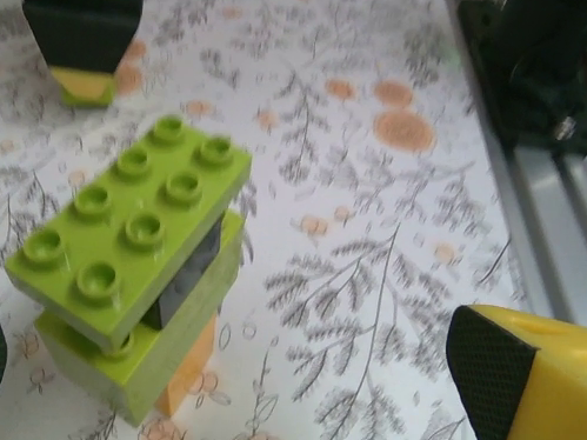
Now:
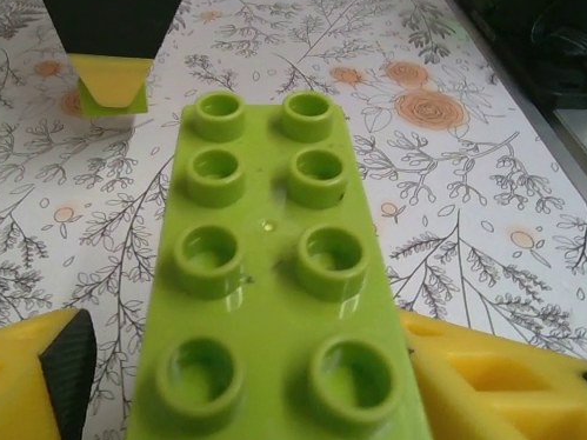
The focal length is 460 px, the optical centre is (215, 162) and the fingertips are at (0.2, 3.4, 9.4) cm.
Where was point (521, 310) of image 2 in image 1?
[422, 310]
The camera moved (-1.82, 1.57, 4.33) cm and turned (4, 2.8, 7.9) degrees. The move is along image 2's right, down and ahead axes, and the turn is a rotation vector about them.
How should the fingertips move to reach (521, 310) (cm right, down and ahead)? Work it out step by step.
Match in image 1: (422, 310)
Lens distortion: small
Corrected for the turn = (422, 310) rotated by (-4, -2.8, -7.9) degrees = (420, 314)
Shift in x = 420 − 521 = -101 px
Pixels from centre = 420 − 215 = 205 px
Depth = (focal length × move right − pixels from centre × move ahead) / shift = (460 × (-1.82) − 205 × 4.33) / (-101) = (-837.2 − 887.65) / (-101) = -1724.85 / (-101) = 17.1 cm
Right of the camera ≈ 11.6 cm
Down from the camera ≈ 5.5 cm
From the fingertips = (right, down, depth) − fingertips = (11.6, 5.5, 17.1) − (0.2, 3.4, 9.4) = (11.4, 2.1, 7.7) cm
Between the fingers? no
